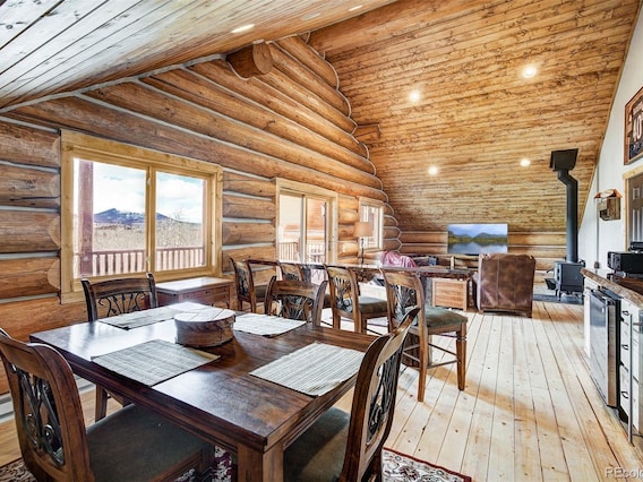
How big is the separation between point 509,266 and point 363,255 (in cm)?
307

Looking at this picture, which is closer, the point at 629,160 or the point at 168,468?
the point at 168,468

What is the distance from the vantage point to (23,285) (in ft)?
7.88

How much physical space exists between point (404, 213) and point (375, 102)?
3.66 meters

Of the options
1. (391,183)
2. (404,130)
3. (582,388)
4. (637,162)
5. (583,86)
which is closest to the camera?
(582,388)

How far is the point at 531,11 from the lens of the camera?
14.7 feet

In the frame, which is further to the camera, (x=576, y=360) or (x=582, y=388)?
(x=576, y=360)

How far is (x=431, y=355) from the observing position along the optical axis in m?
3.52

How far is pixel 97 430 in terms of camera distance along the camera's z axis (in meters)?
1.29

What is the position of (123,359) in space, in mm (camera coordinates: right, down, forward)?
(-754, 451, 1295)

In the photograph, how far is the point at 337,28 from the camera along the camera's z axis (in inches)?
198

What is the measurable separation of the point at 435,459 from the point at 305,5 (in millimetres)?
3006

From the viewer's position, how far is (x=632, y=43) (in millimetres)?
4619

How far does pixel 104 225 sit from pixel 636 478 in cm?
401

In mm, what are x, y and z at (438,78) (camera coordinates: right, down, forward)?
(1933, -2688, 5710)

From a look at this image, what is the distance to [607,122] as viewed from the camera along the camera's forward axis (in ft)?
19.0

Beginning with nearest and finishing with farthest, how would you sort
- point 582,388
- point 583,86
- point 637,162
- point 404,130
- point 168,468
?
point 168,468 → point 582,388 → point 637,162 → point 583,86 → point 404,130

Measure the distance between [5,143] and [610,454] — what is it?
14.1 feet

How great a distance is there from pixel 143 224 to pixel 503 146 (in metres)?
6.49

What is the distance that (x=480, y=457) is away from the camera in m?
1.99

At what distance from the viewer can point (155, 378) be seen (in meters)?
1.13

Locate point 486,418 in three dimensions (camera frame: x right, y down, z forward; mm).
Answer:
(1150, 1239, 2421)

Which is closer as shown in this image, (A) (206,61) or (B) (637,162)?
(A) (206,61)
